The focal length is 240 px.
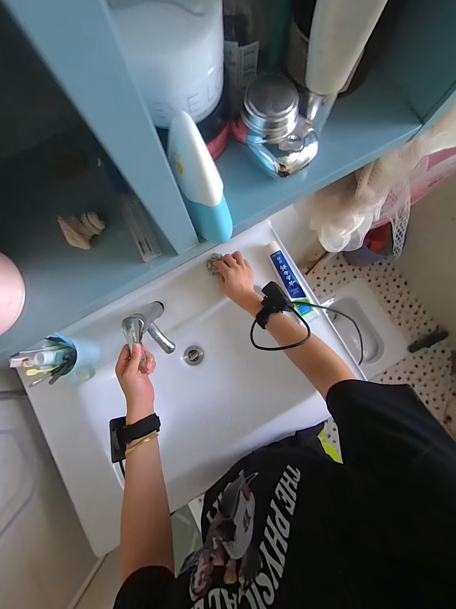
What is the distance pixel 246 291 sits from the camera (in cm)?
53.0

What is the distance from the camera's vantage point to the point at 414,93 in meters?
0.184

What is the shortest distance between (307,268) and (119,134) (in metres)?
1.382

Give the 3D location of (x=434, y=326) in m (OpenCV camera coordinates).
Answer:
(1.122, 0.120, 1.292)

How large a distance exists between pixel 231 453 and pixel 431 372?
128.4 centimetres

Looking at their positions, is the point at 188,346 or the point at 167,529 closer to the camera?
the point at 167,529

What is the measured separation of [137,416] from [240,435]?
0.288 meters

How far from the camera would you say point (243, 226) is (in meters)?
0.183

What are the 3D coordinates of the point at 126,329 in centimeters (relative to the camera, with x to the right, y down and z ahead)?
(-19.2, 4.7, 45.1)

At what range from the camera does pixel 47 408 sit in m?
0.544

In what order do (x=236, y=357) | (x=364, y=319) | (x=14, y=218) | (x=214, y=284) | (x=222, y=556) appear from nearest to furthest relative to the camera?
(x=14, y=218)
(x=222, y=556)
(x=214, y=284)
(x=236, y=357)
(x=364, y=319)

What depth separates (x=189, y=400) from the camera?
67.6 centimetres

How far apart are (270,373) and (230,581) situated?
16.51 inches

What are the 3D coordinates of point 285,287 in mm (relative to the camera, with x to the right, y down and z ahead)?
(141, -42, 580)

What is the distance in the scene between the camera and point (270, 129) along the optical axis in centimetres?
16.6

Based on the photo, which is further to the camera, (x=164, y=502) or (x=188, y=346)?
(x=188, y=346)

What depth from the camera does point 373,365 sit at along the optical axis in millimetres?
1367

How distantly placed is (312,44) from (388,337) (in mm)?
1532

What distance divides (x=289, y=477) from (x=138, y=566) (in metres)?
0.248

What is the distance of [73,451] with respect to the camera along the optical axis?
0.547 metres

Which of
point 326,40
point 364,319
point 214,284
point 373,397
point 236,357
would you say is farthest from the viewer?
point 364,319

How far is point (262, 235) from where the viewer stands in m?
0.601
